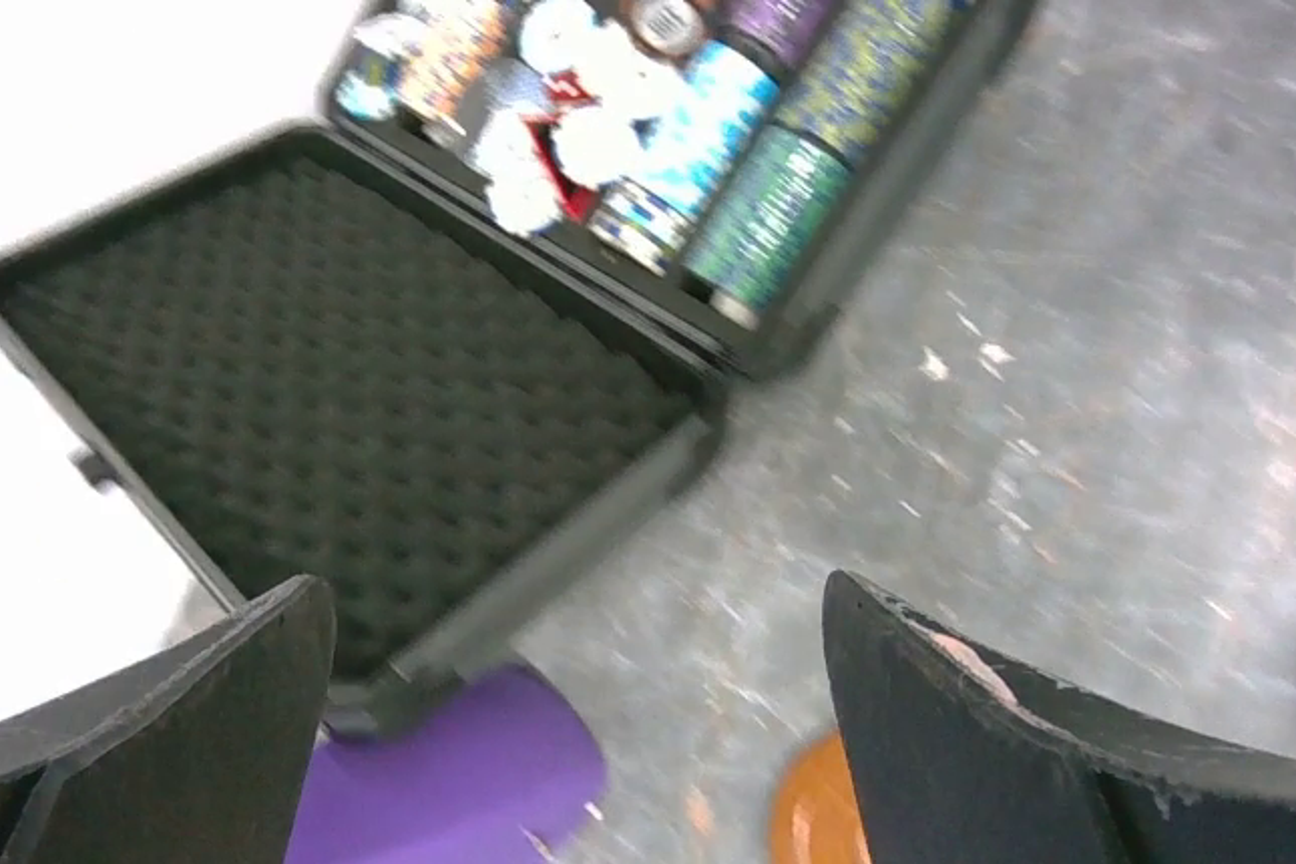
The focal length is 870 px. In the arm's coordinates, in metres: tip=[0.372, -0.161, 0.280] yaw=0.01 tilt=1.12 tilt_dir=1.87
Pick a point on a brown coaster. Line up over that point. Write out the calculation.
Brown coaster: at (822, 862)
Where the gripper would land: (882, 609)
Error right in the image ~ -0.029 m
Error up in the image ~ -0.108 m
Image right, in the arm's axes = (cos(yaw), sin(yaw)) = (cos(0.01), sin(0.01)) = (1.000, 0.010)
Image up, in the arm's axes = (-sin(yaw), cos(yaw)) = (-0.010, 1.000)
Move = error right * image right + error up * image up = -0.029 * (1.000, 0.010) + (-0.108) * (-0.010, 1.000) = (-0.028, -0.108) m
New position = tip + move = (0.372, -0.161) + (-0.028, -0.108) = (0.344, -0.269) m
Length of the move = sqrt((-0.028)**2 + (-0.108)**2) = 0.112 m
Lined up to begin with (within 0.02 m)? 0.112 >= 0.02, so no
